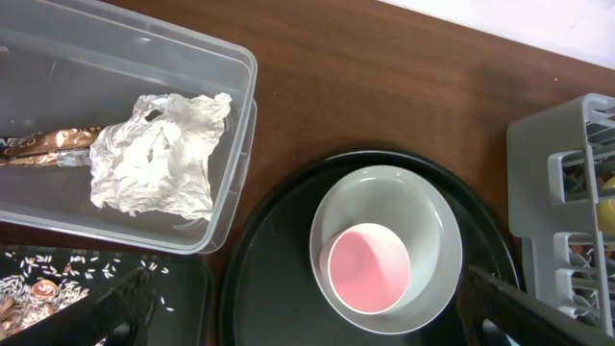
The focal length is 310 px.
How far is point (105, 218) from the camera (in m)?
0.313
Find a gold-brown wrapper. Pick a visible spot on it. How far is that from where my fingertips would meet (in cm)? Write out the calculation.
Where the fingertips would meet: at (305, 284), depth ≈ 9.5 cm
Gold-brown wrapper: at (54, 148), depth ≈ 29.5 cm
Forward = object depth - fingertip depth = 29.5 - 9.5 = 20.0 cm
Right of the fingertips ≈ -24.2 cm
Down from the fingertips ≈ -5.8 cm
Total distance = √(forward² + right² + down²) = √(20.0² + (-24.2)² + (-5.8)²) = 31.9 cm
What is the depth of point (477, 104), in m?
0.460
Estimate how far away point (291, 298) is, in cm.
33.9
